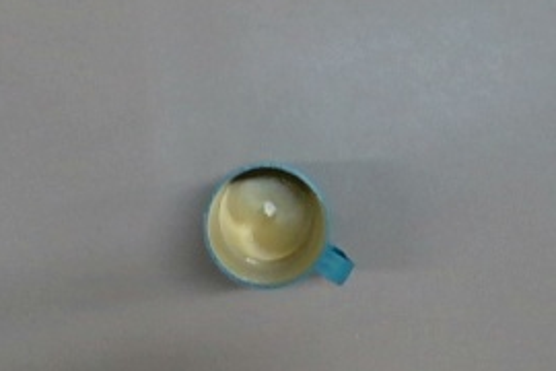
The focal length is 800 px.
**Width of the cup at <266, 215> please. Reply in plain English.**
The true width of the cup at <266, 215> is 3.6 inches.

